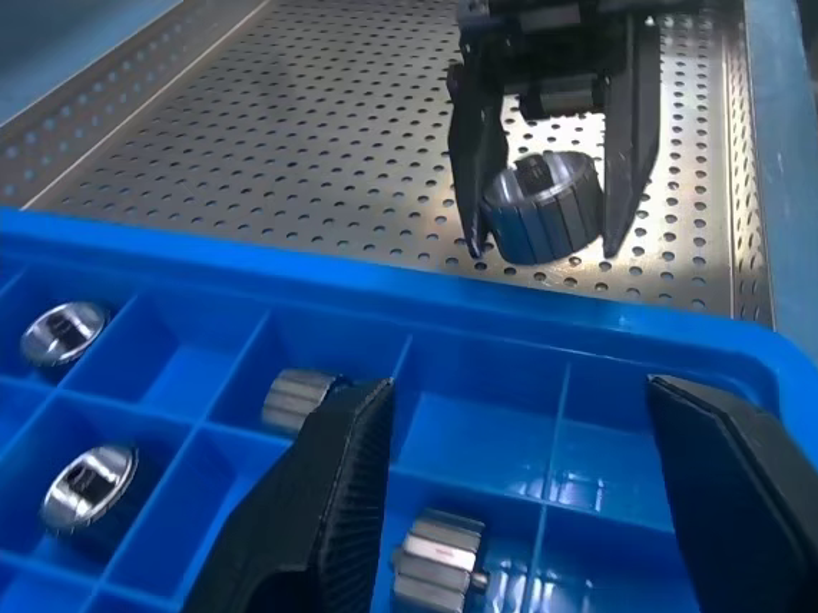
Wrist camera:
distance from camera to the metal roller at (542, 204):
0.160 meters.
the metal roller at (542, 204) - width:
0.034 meters.
